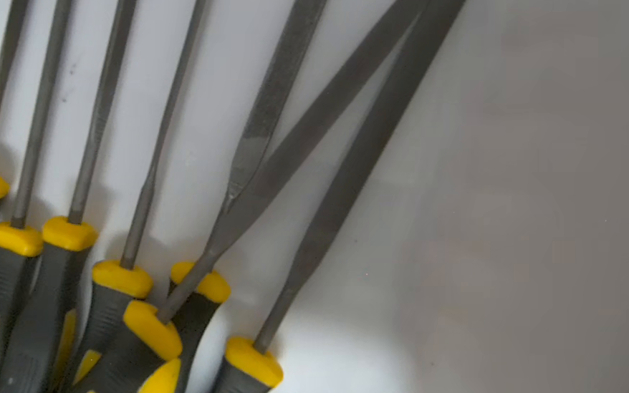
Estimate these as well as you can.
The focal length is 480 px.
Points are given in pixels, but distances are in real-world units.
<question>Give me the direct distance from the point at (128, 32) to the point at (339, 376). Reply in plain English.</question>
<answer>Around 104 millimeters.</answer>
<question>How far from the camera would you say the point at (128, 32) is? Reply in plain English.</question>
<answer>I'd say 123 millimeters.</answer>
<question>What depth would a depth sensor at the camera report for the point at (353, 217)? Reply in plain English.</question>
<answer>It's 134 millimeters away.</answer>
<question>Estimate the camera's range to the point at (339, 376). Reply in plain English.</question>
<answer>Depth: 136 millimeters.</answer>
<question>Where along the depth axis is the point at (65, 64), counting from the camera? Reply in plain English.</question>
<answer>The camera is 123 millimeters from the point at (65, 64).</answer>
